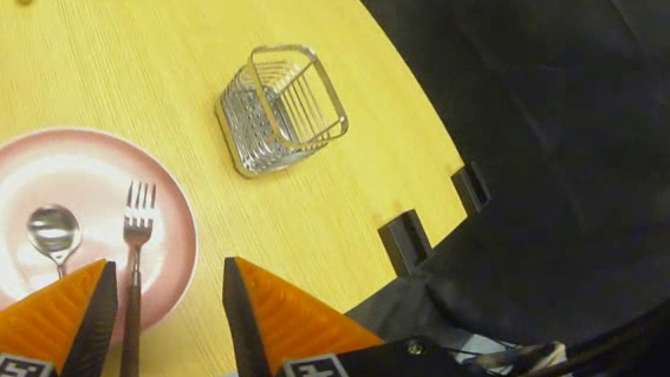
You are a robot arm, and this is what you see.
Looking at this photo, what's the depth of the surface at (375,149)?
The range from the camera to the surface at (375,149) is 460 millimetres.
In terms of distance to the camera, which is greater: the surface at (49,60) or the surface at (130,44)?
Of the pair the surface at (49,60) and the surface at (130,44), the one farther out is the surface at (130,44).
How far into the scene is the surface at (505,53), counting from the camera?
From the lens, the surface at (505,53) is about 680 millimetres away.
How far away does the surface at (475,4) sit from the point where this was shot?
By my estimate, the surface at (475,4) is 660 millimetres from the camera.
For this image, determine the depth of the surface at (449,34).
The distance between the camera and the surface at (449,34) comes out to 706 millimetres.
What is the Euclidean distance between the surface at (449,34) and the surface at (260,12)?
The distance from the surface at (449,34) to the surface at (260,12) is 448 millimetres.
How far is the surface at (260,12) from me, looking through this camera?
Along the camera's viewing axis, the surface at (260,12) is 417 millimetres out.
